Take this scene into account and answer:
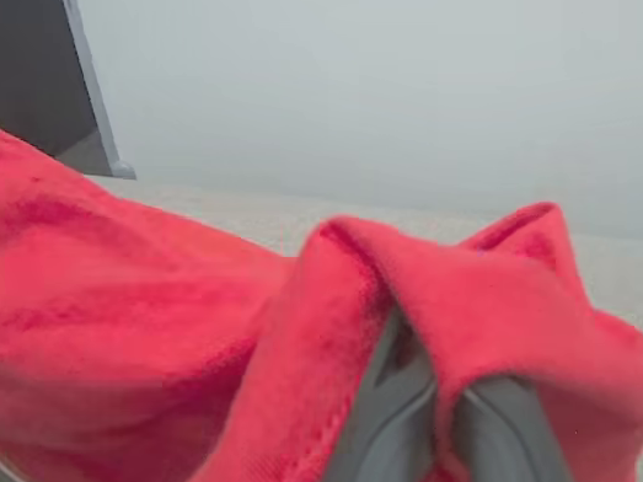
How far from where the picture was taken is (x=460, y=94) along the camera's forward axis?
71.0 centimetres

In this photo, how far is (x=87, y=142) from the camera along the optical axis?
1.956 metres

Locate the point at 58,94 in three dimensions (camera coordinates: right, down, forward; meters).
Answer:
(-0.725, -0.414, 1.876)

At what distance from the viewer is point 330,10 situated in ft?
2.427

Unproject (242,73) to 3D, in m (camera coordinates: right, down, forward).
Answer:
(-0.100, -0.222, 0.840)

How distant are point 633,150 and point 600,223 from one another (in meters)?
0.099

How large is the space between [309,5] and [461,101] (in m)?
0.218

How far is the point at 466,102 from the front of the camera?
711 millimetres

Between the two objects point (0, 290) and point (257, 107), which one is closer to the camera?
point (0, 290)

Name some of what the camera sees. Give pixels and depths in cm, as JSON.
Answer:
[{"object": "garment", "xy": [21, 276], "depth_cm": 17.4}]

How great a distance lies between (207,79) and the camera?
87.1cm

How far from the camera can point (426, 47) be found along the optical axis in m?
0.704

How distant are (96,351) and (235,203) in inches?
14.67

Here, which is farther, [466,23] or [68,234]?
[466,23]

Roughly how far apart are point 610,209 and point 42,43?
162.8 centimetres

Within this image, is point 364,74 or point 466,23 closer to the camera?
point 466,23

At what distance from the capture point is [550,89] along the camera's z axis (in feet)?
2.151

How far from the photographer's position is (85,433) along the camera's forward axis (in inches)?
6.63
